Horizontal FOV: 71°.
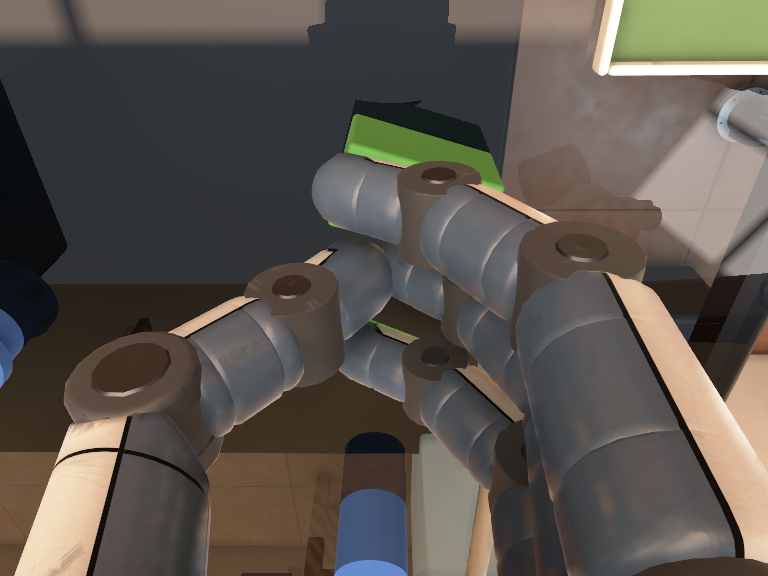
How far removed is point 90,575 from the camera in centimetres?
6.2

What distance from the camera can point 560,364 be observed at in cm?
6.2

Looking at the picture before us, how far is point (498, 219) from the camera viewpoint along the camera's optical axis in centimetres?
8.7

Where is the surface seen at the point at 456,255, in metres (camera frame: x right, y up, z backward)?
(0.012, 0.005, -0.090)

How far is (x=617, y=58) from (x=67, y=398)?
8.40 inches

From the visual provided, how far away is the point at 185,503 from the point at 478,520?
0.340m

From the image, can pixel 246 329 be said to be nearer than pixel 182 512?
No

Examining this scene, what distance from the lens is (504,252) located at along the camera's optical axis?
8.3 cm

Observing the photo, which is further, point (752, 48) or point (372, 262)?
point (752, 48)

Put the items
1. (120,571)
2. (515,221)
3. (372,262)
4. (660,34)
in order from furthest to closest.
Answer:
(660,34) > (372,262) > (515,221) > (120,571)

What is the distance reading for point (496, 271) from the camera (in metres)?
0.083

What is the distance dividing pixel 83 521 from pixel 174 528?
0.036 ft

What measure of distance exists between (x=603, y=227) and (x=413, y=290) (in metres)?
0.050

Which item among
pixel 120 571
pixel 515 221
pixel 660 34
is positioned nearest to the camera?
pixel 120 571

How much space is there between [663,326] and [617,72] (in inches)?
6.86

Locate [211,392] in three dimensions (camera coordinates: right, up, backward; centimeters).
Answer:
(-3.0, -1.8, -9.4)

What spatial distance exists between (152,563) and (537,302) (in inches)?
2.30

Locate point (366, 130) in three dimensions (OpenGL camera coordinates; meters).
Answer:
(-0.007, 0.061, -0.210)

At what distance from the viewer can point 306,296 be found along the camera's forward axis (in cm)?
10.8

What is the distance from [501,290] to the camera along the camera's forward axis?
0.083 m

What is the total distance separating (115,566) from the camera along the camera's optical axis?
6.3 centimetres

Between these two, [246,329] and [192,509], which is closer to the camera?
[192,509]

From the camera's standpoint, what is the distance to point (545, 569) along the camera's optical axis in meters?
0.069
